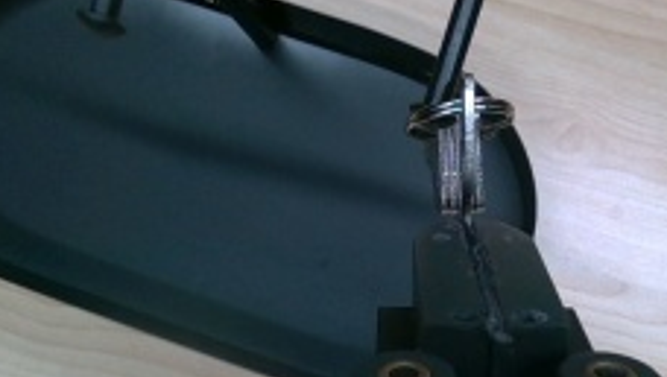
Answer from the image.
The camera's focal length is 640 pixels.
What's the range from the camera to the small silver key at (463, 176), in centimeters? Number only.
15.7
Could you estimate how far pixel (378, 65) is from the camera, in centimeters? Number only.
30.1
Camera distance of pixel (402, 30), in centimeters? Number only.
30.6
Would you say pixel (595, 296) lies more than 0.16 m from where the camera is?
Yes.
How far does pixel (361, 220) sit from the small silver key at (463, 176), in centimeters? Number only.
13.9
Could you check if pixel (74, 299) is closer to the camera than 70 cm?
Yes.
